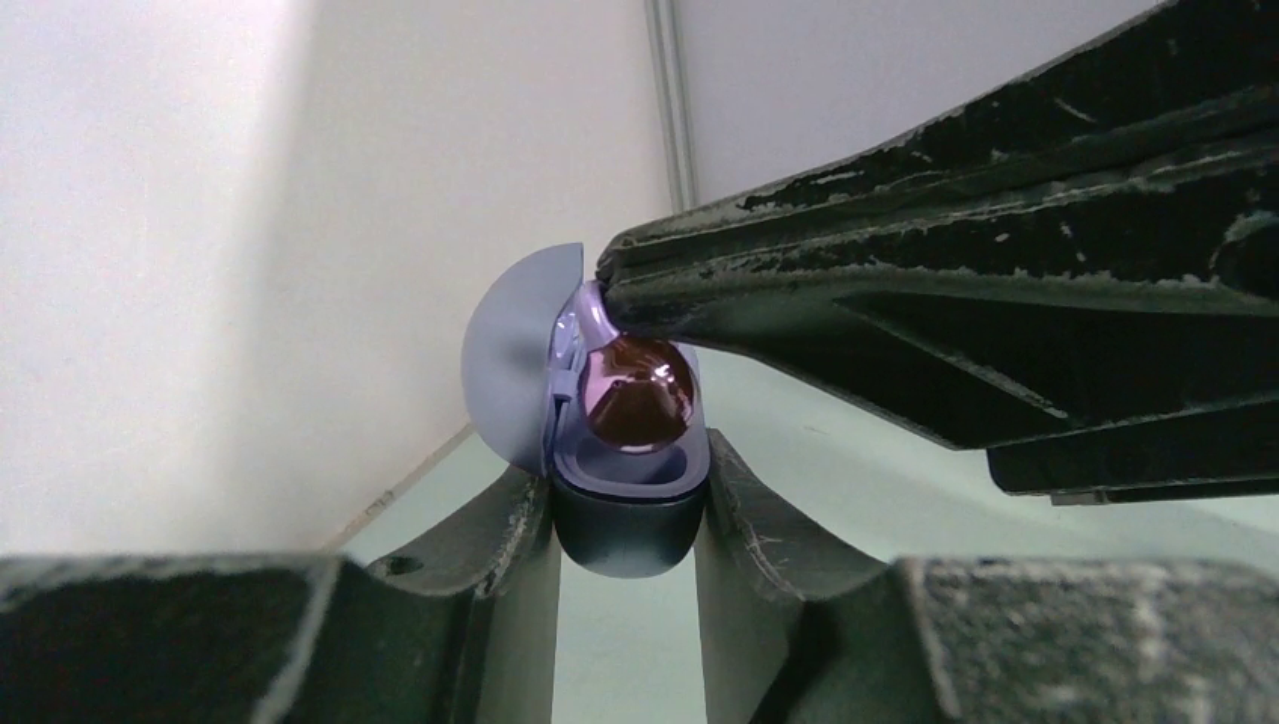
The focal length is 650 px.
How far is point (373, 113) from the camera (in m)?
0.549
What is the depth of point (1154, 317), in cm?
8.8
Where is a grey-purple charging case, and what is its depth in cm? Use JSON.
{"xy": [628, 498], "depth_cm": 10.4}
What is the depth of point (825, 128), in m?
0.761
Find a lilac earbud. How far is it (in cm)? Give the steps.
Position in the image: (637, 383)
Opposite edges: (584, 369), (688, 365)
Apparent span = sqrt((688 - 584)**2 + (369 - 365)**2) = 104 px
True span ~ 1.6 cm
Depth = focal length * true span / apparent span = 650 * 1.6 / 104 = 10.0 cm
